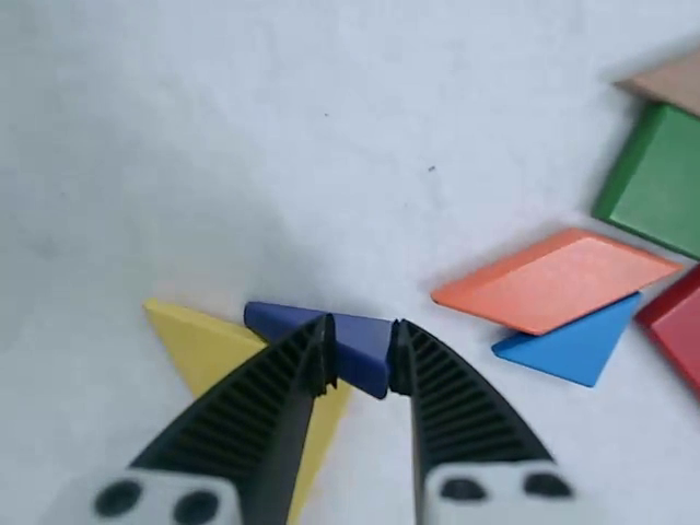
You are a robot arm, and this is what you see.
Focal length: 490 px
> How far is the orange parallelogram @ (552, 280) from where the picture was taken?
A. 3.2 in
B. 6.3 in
B
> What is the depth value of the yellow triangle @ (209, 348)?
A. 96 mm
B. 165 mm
B
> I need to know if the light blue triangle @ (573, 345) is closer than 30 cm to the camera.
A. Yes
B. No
A
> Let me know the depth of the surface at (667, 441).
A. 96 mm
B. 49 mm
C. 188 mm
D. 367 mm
C
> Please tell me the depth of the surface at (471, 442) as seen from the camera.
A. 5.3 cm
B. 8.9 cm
B
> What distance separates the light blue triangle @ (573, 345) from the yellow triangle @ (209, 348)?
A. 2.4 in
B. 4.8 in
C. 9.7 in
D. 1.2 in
B
